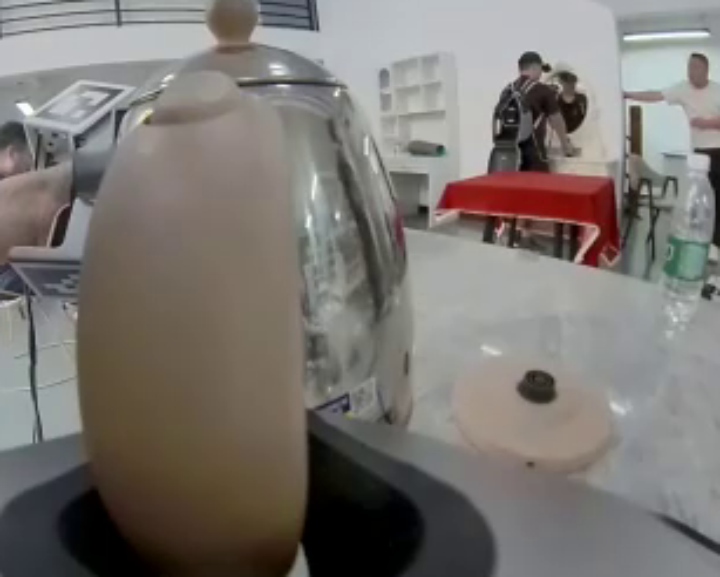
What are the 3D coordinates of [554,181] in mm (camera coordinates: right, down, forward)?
(1025, -510, 1783)

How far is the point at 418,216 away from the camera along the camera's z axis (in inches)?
171.21

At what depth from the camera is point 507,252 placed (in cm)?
81.1

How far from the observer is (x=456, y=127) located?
12.510 ft

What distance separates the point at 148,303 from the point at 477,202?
1.896 m

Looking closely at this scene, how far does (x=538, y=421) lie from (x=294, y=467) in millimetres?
285

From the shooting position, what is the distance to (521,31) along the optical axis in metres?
2.955

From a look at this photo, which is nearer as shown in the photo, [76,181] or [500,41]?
[76,181]

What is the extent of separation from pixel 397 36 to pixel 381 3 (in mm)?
553

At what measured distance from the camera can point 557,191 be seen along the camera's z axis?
1.521 metres

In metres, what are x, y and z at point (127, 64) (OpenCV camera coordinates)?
(-2.792, -2.852, 3.243)

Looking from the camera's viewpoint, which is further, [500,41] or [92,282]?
[500,41]

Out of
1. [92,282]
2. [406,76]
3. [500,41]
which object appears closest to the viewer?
[92,282]

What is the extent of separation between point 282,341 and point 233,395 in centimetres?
1.4

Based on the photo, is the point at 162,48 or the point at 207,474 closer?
the point at 207,474

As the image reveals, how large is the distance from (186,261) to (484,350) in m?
0.445

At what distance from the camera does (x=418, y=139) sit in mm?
4154

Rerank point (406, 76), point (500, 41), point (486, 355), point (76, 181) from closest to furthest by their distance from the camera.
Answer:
1. point (76, 181)
2. point (486, 355)
3. point (500, 41)
4. point (406, 76)

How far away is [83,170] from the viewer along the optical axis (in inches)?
6.55

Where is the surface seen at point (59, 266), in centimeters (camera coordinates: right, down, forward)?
(-16.8, -0.8, 15.4)

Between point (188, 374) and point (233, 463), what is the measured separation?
21 millimetres

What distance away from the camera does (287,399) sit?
0.228 ft

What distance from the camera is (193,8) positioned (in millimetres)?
3524
